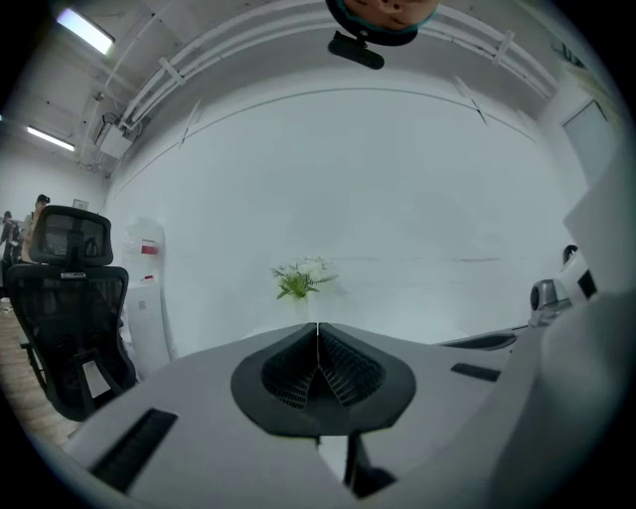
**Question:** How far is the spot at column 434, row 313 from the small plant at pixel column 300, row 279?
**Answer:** Approximately 56.4cm.

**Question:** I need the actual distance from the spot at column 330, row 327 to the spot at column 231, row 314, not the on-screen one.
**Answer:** About 75.7cm, straight-line.

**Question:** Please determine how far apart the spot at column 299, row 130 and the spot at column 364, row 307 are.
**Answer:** Close to 92.1cm.

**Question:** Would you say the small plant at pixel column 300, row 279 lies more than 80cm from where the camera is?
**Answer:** nope

